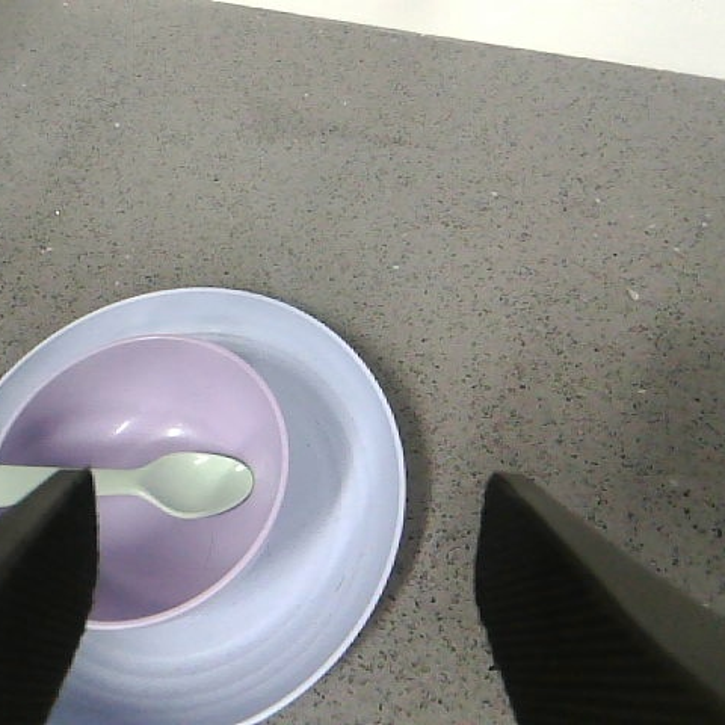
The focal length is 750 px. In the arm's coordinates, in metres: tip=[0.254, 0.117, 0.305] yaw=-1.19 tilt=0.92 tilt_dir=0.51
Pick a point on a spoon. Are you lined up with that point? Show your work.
Spoon: at (191, 484)
Going straight down, the gripper lands at: (368, 688)
Gap right in the picture: about -0.079 m
Gap up in the picture: about 0.087 m
Picture right, in the arm's axes = (cos(yaw), sin(yaw)) = (cos(-1.19), sin(-1.19)) = (0.372, -0.928)
Picture up, in the arm's axes = (-sin(yaw), cos(yaw)) = (0.928, 0.372)
Move = gap right * picture right + gap up * picture up = -0.079 * (0.372, -0.928) + 0.087 * (0.928, 0.372) = (0.051, 0.106) m
Target = tip + move = (0.254, 0.117) + (0.051, 0.106) = (0.305, 0.223) m
Length of the move = sqrt(0.051^2 + 0.106^2) = 0.118 m
Lined up (within 0.02 m)? 0.118 >= 0.02, so no
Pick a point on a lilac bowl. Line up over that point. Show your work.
Lilac bowl: at (147, 399)
Going straight down, the gripper lands at: (368, 688)
Gap right in the picture: about -0.105 m
Gap up in the picture: about 0.131 m
Picture right, in the arm's axes = (cos(yaw), sin(yaw)) = (cos(-1.19), sin(-1.19)) = (0.372, -0.928)
Picture up, in the arm's axes = (-sin(yaw), cos(yaw)) = (0.928, 0.372)
Move = gap right * picture right + gap up * picture up = -0.105 * (0.372, -0.928) + 0.131 * (0.928, 0.372) = (0.083, 0.146) m
Target = tip + move = (0.254, 0.117) + (0.083, 0.146) = (0.337, 0.263) m
Length of the move = sqrt(0.083^2 + 0.146^2) = 0.168 m
Lined up to begin with (within 0.02 m)? 0.168 >= 0.02, so no
